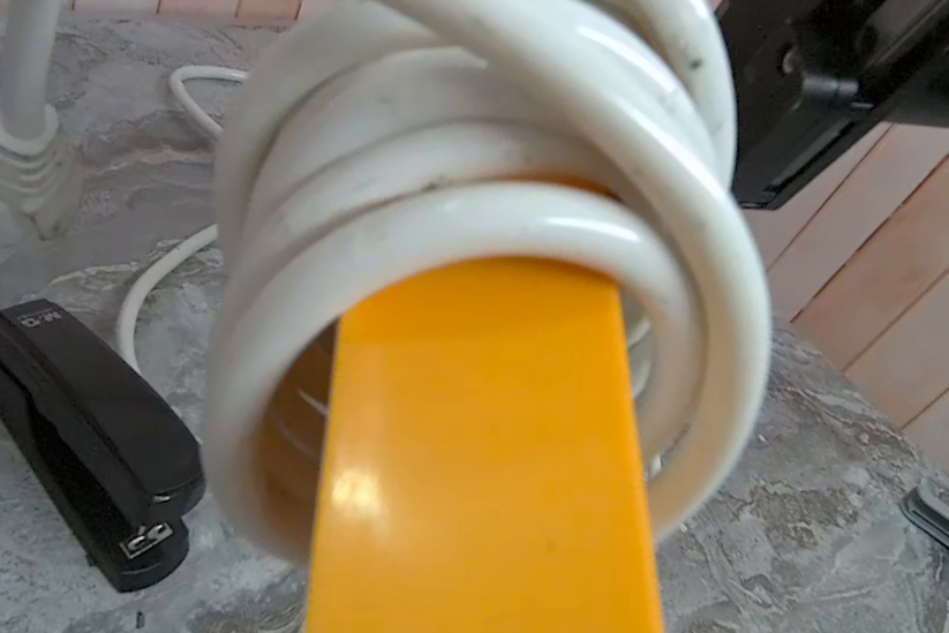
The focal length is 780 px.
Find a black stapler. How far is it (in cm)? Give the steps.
Position in the image: (89, 412)
Opposite edges: (18, 305), (181, 561)
Size in the image = √((181 - 18)² + (561 - 305)²) = 303 px
Actual size ≈ 10.5 cm
Distance = focal length · actual size / size in the image = 780 · 10.5 / 303 = 27.0 cm
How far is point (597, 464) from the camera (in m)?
0.07
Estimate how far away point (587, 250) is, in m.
0.07
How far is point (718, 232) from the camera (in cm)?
7.2
